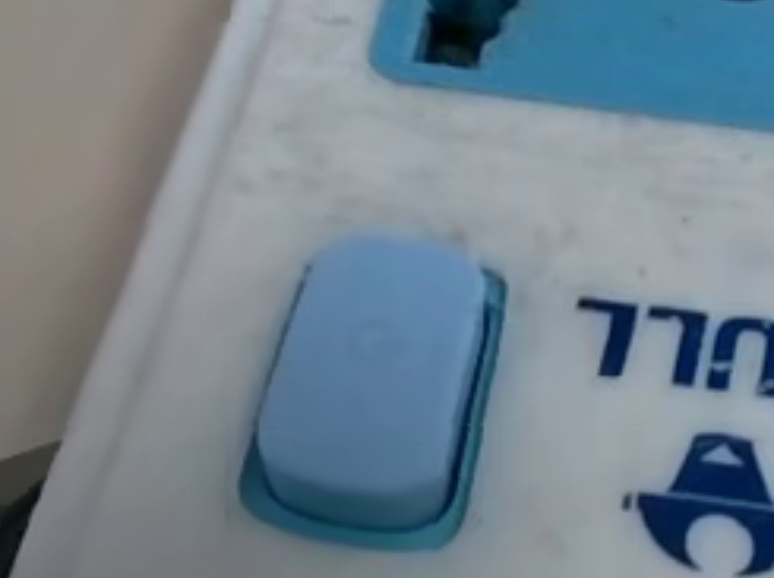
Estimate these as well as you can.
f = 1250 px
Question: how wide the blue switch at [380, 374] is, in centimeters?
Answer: 1.3 cm

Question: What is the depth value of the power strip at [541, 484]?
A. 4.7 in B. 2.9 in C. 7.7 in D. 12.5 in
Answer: B.

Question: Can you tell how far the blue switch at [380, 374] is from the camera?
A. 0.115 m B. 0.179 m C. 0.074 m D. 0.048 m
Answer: C.

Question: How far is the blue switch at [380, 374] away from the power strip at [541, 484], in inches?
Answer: 0.5 in

